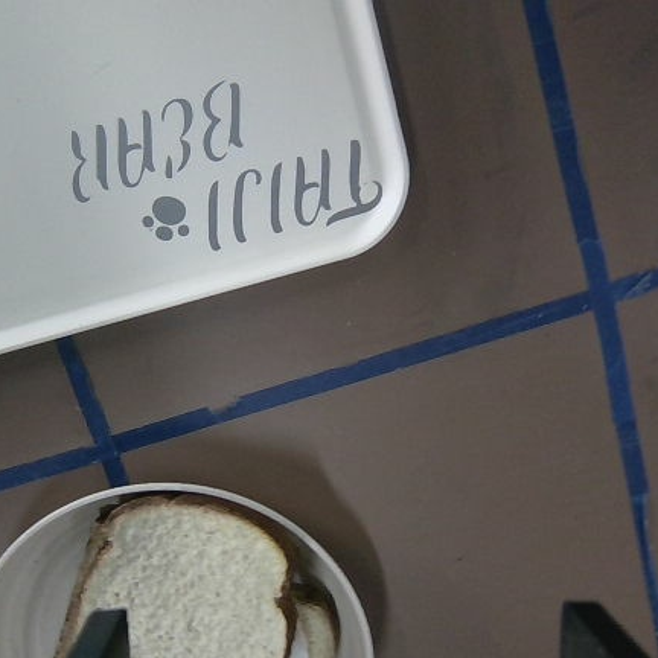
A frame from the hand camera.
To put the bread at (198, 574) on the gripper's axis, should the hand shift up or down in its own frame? It's down.
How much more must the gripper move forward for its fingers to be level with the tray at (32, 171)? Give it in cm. About 17.0 cm along the axis.
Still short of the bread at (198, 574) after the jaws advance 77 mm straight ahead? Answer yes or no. yes
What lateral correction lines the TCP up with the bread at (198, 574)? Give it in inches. It comes to 2.1 in left.
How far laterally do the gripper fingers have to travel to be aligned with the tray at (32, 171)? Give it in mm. It's 126 mm left.
